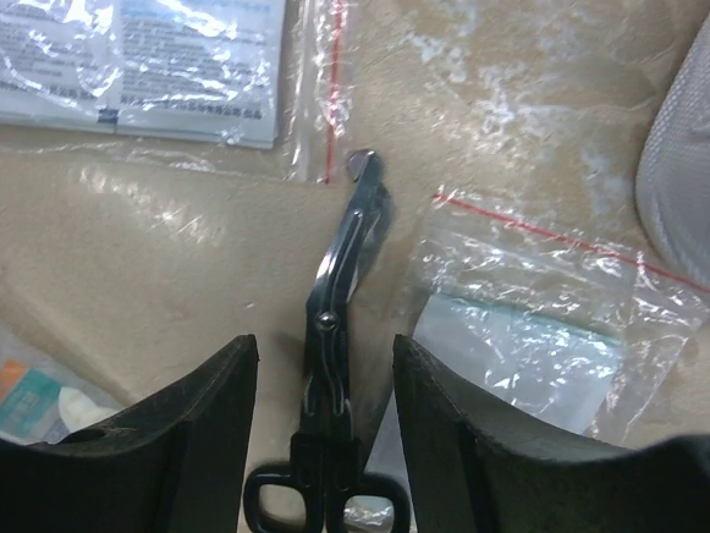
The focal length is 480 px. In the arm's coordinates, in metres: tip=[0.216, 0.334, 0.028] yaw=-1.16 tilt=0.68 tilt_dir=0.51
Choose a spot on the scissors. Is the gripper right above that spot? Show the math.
Scissors: pixel (323, 470)
Spot straight below the gripper: (327, 335)
Offset right in the image ≈ -0.001 m
Offset up in the image ≈ -0.051 m
Image right, in the arm's axes = (cos(yaw), sin(yaw)) = (cos(-1.16), sin(-1.16)) = (0.399, -0.917)
Image up, in the arm's axes = (-sin(yaw), cos(yaw)) = (0.917, 0.399)
Move = offset right × image right + offset up × image up = -0.001 × (0.399, -0.917) + (-0.051) × (0.917, 0.399) = (-0.047, -0.019) m
New position = tip + move = (0.216, 0.334) + (-0.047, -0.019) = (0.169, 0.315) m
Length of the move = √((-0.047)² + (-0.019)²) = 0.051 m
Lined up (within 0.02 m)? 0.051 ≥ 0.02, so no
